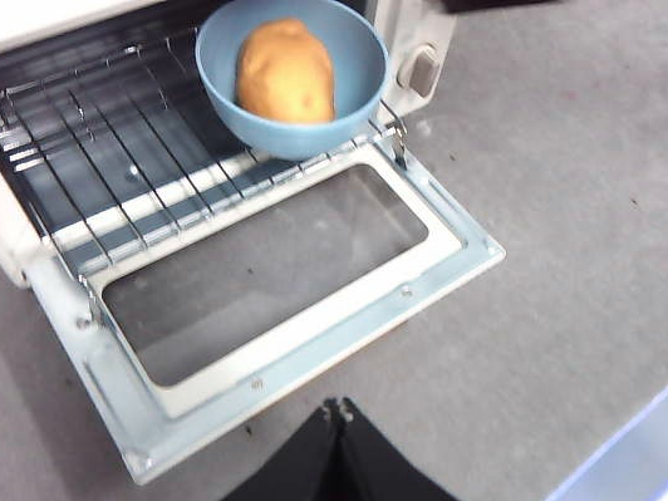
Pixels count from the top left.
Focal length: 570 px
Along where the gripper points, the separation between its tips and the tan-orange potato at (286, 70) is 10.7 inches.
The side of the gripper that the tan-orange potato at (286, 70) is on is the left.
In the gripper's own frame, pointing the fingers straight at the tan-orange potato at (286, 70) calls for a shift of 1.2 inches left and 3.2 inches up.
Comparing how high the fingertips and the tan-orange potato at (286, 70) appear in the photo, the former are lower.
